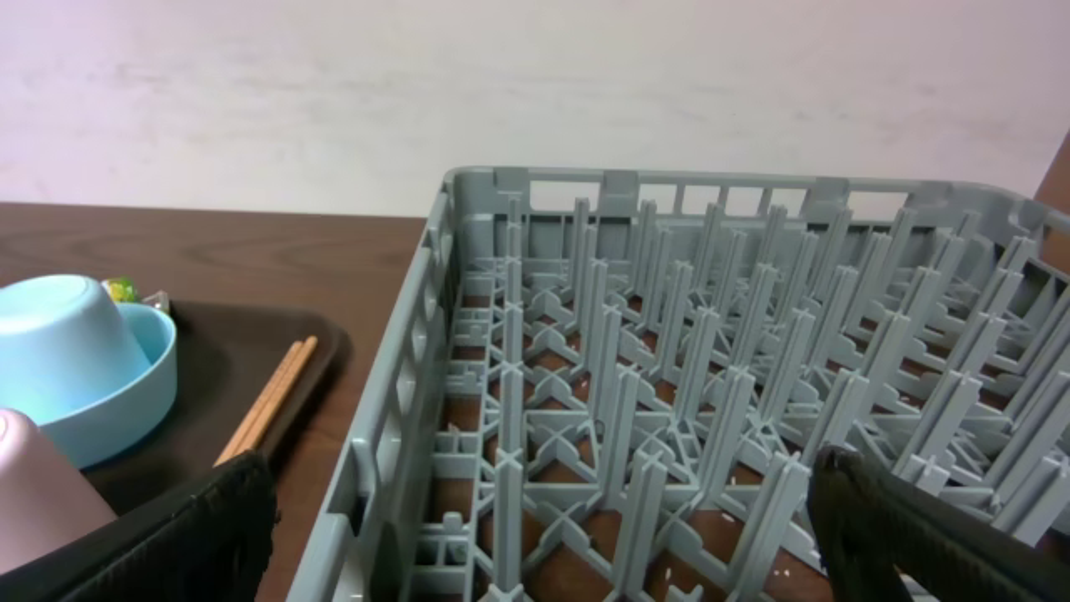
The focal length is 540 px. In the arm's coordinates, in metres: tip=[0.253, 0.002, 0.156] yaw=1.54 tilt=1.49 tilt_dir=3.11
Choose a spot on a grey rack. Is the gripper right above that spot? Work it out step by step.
Grey rack: at (830, 326)
Spot straight below the gripper: below the picture
Offset right in the picture ≈ 0.212 m
Offset up in the picture ≈ 0.264 m
Picture right, in the arm's axes = (cos(yaw), sin(yaw)) = (cos(1.54), sin(1.54)) = (0.031, 1.000)
Picture up, in the arm's axes = (-sin(yaw), cos(yaw)) = (-1.000, 0.031)
Move = offset right * picture right + offset up * picture up = 0.212 * (0.031, 1.000) + 0.264 * (-1.000, 0.031) = (-0.257, 0.220) m
Goal = tip + move = (0.253, 0.002) + (-0.257, 0.220) = (-0.004, 0.222) m
Distance to move = sqrt((-0.257)^2 + 0.220^2) = 0.338 m
Lined up (within 0.02 m)? 0.338 >= 0.02, so no
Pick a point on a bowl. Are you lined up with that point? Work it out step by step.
Bowl: at (94, 432)
Spot straight below the gripper: below the picture
Offset right in the picture ≈ -0.233 m
Offset up in the picture ≈ 0.147 m
Picture right, in the arm's axes = (cos(yaw), sin(yaw)) = (cos(1.54), sin(1.54)) = (0.031, 1.000)
Picture up, in the arm's axes = (-sin(yaw), cos(yaw)) = (-1.000, 0.031)
Move = offset right * picture right + offset up * picture up = -0.233 * (0.031, 1.000) + 0.147 * (-1.000, 0.031) = (-0.154, -0.228) m
Goal = tip + move = (0.253, 0.002) + (-0.154, -0.228) = (0.099, -0.226) m
Distance to move = sqrt((-0.154)^2 + (-0.228)^2) = 0.275 m
Lined up (within 0.02 m)? 0.275 >= 0.02, so no
